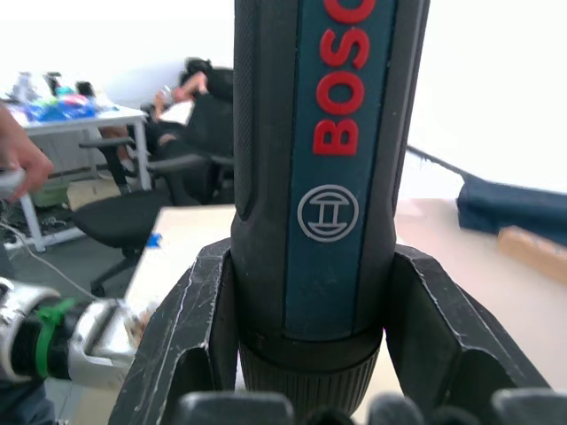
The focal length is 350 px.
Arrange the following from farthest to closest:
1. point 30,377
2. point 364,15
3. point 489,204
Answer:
point 489,204, point 30,377, point 364,15

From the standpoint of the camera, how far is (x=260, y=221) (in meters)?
0.068

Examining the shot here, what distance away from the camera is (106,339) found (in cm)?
23.5

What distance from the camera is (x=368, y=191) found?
65 millimetres

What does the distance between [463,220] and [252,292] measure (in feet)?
1.991

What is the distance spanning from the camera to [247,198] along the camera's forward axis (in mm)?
68

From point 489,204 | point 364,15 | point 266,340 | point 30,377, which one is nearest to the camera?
point 364,15

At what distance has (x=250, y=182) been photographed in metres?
0.067

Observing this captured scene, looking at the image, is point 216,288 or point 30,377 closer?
point 216,288

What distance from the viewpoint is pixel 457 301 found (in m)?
0.064

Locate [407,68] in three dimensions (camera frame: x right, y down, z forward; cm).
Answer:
(2.1, -2.4, 6.0)

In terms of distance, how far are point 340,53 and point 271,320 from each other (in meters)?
0.054

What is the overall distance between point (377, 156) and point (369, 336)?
0.042 meters

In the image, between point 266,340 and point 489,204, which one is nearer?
point 266,340

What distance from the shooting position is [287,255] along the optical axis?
68 mm

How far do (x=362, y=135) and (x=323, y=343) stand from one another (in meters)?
0.045

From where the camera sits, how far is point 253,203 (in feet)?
0.222

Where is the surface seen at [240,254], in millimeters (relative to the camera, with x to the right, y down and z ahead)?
(-9, 10, 74)

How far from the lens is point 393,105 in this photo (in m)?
0.061

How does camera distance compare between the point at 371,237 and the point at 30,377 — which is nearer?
the point at 371,237

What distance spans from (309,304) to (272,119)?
0.038 metres

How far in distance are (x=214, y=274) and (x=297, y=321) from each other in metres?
0.020

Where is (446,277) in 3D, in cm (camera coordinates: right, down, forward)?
(3.3, 1.4, 7.0)
